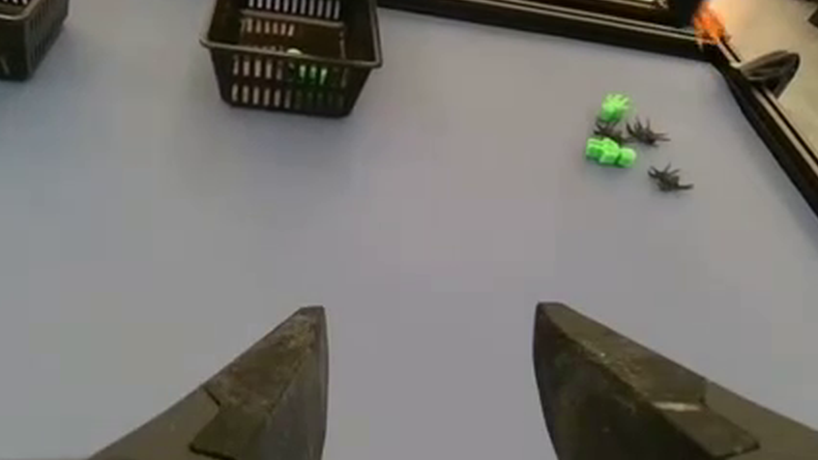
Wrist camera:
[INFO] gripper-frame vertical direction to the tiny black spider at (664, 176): Down.
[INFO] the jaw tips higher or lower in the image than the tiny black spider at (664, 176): Lower.
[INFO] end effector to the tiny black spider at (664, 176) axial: 34.3 cm.
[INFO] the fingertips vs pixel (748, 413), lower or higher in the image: Higher.
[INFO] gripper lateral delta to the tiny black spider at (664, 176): 20.2 cm to the right.
